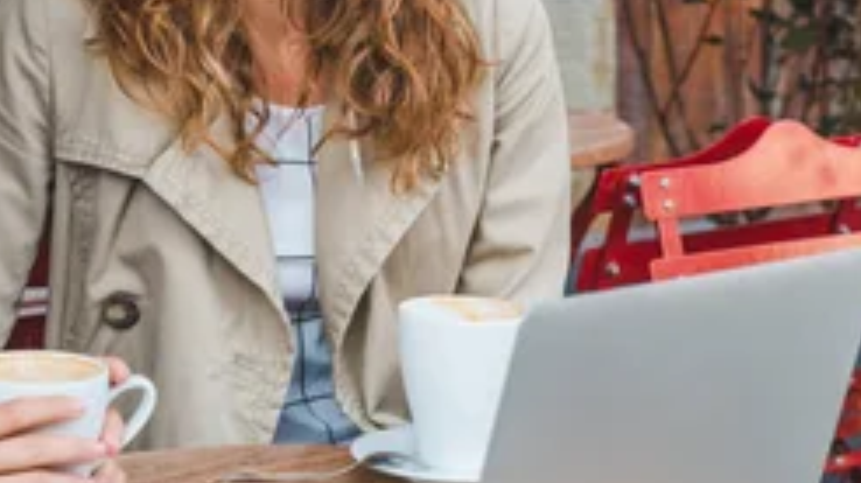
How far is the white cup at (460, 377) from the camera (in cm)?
223.4
